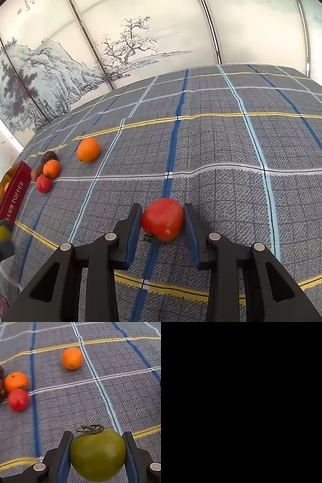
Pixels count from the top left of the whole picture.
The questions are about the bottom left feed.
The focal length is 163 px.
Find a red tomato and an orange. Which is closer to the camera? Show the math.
Red tomato: pixel (18, 400), depth ≈ 19.9 cm
Orange: pixel (72, 358), depth ≈ 25.3 cm
Compare the depths: 19.9 < 25.3
Closer to the camera: red tomato
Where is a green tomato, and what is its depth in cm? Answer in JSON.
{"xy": [98, 455], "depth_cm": 9.2}
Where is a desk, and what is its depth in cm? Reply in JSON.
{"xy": [126, 352], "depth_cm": 31.3}
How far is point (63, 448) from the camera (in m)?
0.094
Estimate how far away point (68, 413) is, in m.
0.216
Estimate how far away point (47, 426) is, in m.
0.201
